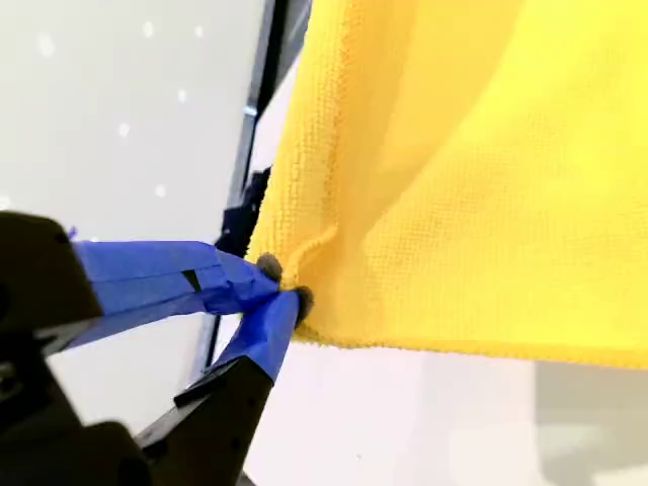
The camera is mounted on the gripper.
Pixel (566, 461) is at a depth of 20.4 centimeters.
